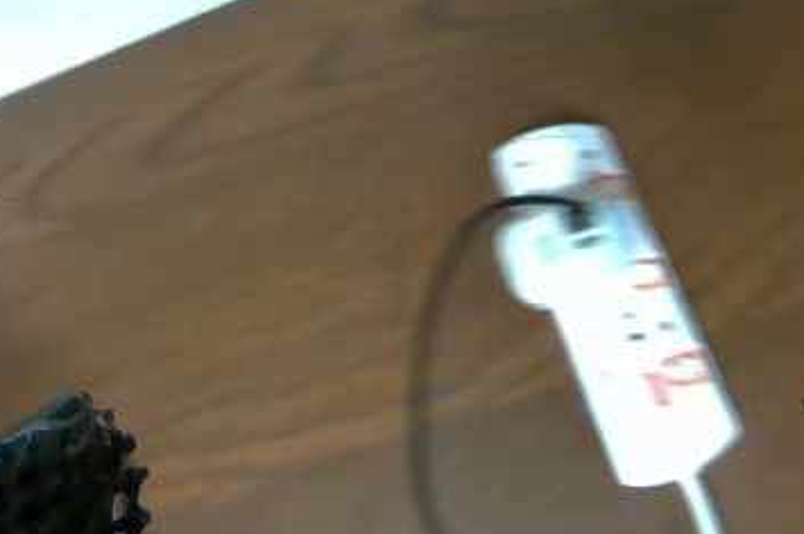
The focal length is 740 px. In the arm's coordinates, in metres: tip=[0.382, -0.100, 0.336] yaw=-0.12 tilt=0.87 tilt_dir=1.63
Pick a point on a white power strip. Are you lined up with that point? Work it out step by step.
White power strip: pixel (594, 272)
Spot straight below the gripper: (584, 481)
Gap right in the picture ≈ 0.015 m
Gap up in the picture ≈ 0.099 m
Picture right, in the arm's axes = (cos(yaw), sin(yaw)) = (cos(-0.12), sin(-0.12)) = (0.993, -0.120)
Picture up, in the arm's axes = (-sin(yaw), cos(yaw)) = (0.120, 0.993)
Move = gap right · picture right + gap up · picture up = 0.015 · (0.993, -0.120) + 0.099 · (0.120, 0.993) = (0.027, 0.097) m
New position = tip + move = (0.382, -0.100) + (0.027, 0.097) = (0.409, -0.003) m
Length of the move = √(0.027² + 0.097²) = 0.101 m
Lined up (within 0.02 m)? 0.101 ≥ 0.02, so no
